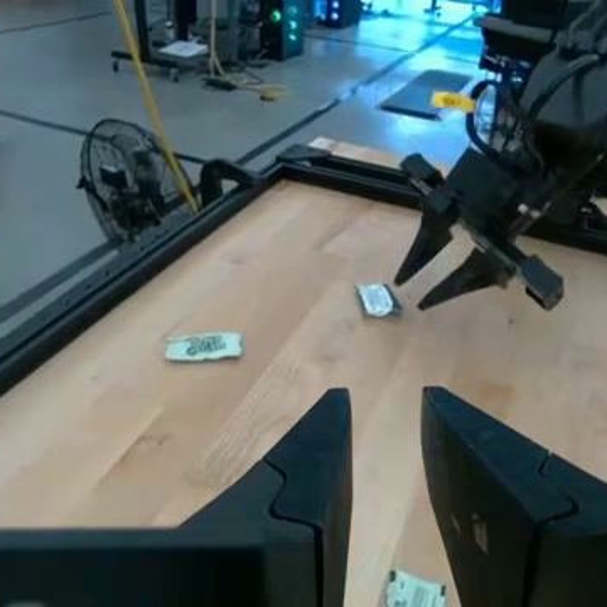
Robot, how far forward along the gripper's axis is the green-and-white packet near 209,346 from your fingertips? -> 32.1 cm
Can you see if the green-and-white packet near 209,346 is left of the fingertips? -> yes
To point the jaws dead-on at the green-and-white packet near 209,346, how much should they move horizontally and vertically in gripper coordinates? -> left by 11.3 cm, down by 12.9 cm
